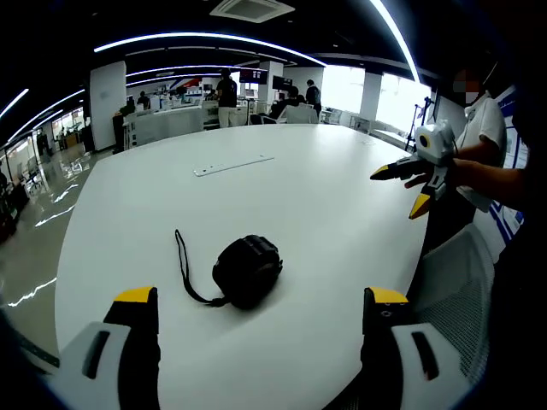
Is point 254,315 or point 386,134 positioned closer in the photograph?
point 254,315

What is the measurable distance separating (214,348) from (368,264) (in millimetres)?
286

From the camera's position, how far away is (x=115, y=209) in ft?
1.121

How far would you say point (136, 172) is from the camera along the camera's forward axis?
51.1cm

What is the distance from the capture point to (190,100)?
4219 mm

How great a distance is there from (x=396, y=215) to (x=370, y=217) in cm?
10.8

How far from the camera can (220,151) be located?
2.261 ft

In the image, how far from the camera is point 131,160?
0.614 metres

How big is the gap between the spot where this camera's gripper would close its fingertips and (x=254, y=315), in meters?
0.124

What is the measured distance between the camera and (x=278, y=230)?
1.134 feet

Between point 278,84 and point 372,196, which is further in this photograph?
point 278,84

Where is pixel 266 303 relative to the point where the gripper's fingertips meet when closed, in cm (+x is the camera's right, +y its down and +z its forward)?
(-0.6, 7.2, 10.7)

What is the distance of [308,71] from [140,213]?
7.604m

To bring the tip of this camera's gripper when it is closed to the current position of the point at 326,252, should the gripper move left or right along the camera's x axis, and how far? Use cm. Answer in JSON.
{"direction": "right", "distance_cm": 10.1}

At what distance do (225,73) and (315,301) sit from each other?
3308 millimetres

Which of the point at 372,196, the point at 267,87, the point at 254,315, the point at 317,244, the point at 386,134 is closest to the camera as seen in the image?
the point at 254,315

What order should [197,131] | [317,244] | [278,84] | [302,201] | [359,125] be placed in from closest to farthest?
[317,244]
[302,201]
[197,131]
[278,84]
[359,125]

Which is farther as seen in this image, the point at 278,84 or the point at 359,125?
the point at 359,125

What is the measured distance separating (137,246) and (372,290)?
0.360 metres

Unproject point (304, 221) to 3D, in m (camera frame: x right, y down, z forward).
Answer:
(0.076, 0.028, 0.373)

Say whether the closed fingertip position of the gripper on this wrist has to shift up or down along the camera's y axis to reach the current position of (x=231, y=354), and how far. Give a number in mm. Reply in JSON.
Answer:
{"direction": "down", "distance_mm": 116}

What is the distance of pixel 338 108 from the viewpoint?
537.6cm

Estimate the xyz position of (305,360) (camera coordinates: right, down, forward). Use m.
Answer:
(0.045, 0.185, 0.156)

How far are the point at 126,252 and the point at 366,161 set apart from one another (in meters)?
0.991

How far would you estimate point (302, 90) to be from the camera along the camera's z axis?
5949mm

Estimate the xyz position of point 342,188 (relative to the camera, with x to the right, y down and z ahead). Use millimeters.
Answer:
(225, -61, 513)

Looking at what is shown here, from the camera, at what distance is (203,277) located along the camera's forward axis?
0.805 feet
